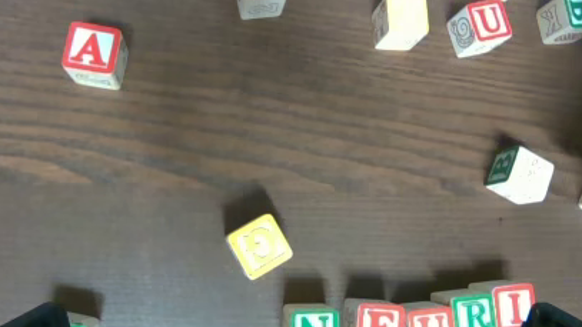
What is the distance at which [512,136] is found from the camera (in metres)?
0.358

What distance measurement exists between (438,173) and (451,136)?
0.031 metres

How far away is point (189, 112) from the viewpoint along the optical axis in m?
0.314

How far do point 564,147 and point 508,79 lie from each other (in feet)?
0.230

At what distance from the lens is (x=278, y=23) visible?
337 millimetres

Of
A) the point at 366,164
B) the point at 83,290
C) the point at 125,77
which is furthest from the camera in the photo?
the point at 366,164

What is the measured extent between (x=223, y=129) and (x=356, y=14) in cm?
13.4

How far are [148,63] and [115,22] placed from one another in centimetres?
3.6

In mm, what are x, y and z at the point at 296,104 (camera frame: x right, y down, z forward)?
(4, -41, 329)

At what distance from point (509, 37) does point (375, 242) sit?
0.587 feet

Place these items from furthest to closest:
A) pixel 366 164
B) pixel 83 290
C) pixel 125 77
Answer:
pixel 366 164 > pixel 125 77 > pixel 83 290

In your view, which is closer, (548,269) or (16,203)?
(16,203)

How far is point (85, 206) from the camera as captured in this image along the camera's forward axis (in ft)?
0.957

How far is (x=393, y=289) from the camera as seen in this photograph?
32.1 centimetres

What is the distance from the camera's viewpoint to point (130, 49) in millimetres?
314

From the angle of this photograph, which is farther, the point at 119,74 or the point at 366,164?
the point at 366,164

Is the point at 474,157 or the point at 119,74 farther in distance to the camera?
the point at 474,157

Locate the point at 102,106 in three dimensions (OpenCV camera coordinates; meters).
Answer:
(-0.124, -0.037, 0.304)

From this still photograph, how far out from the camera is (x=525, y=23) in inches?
14.87

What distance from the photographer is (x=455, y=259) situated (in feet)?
1.093

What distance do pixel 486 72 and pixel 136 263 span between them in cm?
29.4

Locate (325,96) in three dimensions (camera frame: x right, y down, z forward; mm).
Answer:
(25, -48, 334)

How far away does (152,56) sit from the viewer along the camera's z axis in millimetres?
315
